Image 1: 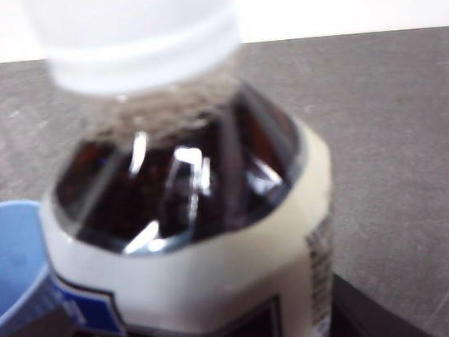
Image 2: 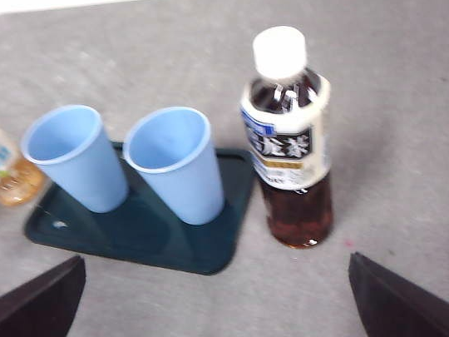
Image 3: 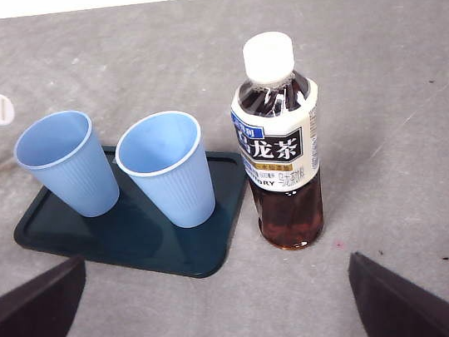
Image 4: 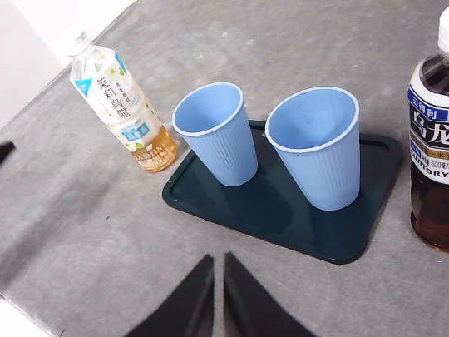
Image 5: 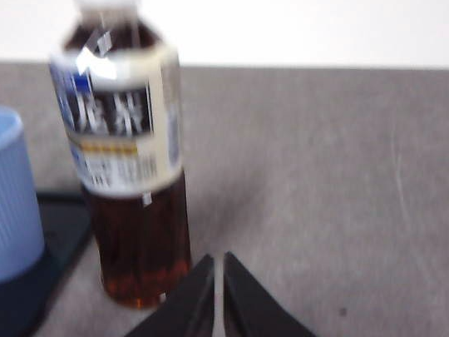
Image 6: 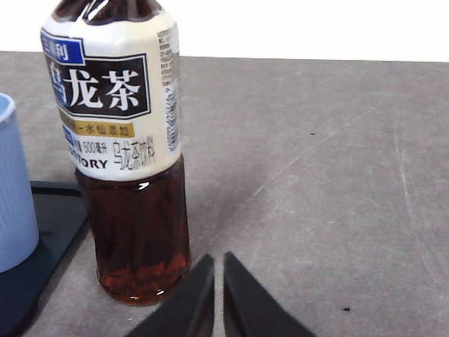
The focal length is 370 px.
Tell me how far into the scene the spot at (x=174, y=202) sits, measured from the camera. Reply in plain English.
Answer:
Looking through the camera, the spot at (x=174, y=202) is about 21.4 cm away.
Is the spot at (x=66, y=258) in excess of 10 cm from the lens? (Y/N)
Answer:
Y
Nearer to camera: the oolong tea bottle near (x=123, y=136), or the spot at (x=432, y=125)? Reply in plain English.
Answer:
Measured from the camera, the closer of the oolong tea bottle near (x=123, y=136) and the spot at (x=432, y=125) is the oolong tea bottle near (x=123, y=136).
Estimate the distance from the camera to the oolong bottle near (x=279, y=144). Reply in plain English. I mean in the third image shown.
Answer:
The estimated depth of the oolong bottle near (x=279, y=144) from the camera is 25.4 cm.
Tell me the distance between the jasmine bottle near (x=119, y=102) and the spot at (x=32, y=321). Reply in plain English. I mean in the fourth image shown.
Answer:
The vector from the jasmine bottle near (x=119, y=102) to the spot at (x=32, y=321) has a length of 28.5 cm.
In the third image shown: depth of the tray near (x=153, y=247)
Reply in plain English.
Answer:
The camera is separated from the tray near (x=153, y=247) by 39.8 cm.
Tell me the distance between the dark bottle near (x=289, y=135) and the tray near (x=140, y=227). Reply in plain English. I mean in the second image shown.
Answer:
From the dark bottle near (x=289, y=135) to the tray near (x=140, y=227) it is 23.7 cm.
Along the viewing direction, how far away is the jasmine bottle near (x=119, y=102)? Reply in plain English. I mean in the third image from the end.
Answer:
In camera coordinates, the jasmine bottle near (x=119, y=102) has a depth of 45.5 cm.
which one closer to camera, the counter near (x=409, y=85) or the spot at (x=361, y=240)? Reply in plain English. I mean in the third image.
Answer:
Depth-wise, of the counter near (x=409, y=85) and the spot at (x=361, y=240), the nearer is the spot at (x=361, y=240).
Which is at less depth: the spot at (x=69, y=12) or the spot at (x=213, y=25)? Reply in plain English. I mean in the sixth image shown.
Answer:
Between the spot at (x=69, y=12) and the spot at (x=213, y=25), the lens is nearest to the spot at (x=69, y=12).
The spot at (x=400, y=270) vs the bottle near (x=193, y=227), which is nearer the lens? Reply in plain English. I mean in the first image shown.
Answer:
Depth-wise, of the spot at (x=400, y=270) and the bottle near (x=193, y=227), the nearer is the bottle near (x=193, y=227).
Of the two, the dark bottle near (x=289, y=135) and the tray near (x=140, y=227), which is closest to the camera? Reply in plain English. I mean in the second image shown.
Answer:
For the dark bottle near (x=289, y=135) versus the tray near (x=140, y=227), closer to the camera is the dark bottle.
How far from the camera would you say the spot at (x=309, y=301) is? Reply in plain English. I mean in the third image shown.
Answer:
From where the picture was taken, the spot at (x=309, y=301) is about 33.1 cm away.
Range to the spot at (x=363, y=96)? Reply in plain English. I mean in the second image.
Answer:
The spot at (x=363, y=96) has a depth from the camera of 47.8 cm.
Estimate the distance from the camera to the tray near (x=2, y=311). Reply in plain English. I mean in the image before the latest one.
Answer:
The distance between the camera and the tray near (x=2, y=311) comes out to 24.2 cm.
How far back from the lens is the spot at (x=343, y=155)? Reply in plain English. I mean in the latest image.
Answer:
The spot at (x=343, y=155) has a depth from the camera of 40.2 cm.
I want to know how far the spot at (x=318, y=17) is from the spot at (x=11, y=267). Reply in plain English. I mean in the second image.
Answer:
Measured point to point, the spot at (x=318, y=17) and the spot at (x=11, y=267) are 56.2 cm apart.
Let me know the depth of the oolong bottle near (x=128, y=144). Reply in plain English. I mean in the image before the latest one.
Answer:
Seen from the camera, the oolong bottle near (x=128, y=144) lies at a depth of 18.1 cm.
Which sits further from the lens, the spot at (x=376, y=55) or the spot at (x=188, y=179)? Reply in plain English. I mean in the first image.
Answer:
Between the spot at (x=376, y=55) and the spot at (x=188, y=179), the one that lies farther from the camera is the spot at (x=376, y=55).
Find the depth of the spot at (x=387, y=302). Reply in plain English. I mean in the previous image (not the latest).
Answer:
The spot at (x=387, y=302) has a depth from the camera of 25.9 cm.
